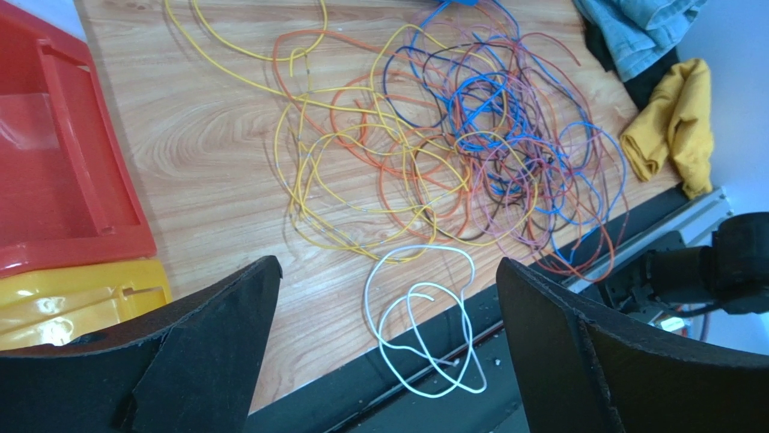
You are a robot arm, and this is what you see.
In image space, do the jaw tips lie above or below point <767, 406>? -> above
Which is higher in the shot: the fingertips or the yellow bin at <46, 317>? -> the fingertips
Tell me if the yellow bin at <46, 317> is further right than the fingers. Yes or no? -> no
